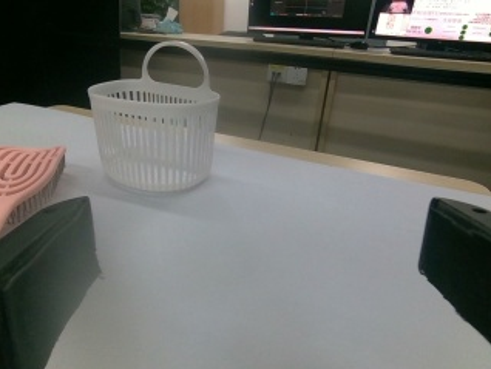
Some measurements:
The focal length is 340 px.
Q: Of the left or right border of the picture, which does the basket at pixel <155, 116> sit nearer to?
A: left
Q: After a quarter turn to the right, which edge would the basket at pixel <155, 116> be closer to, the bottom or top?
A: top
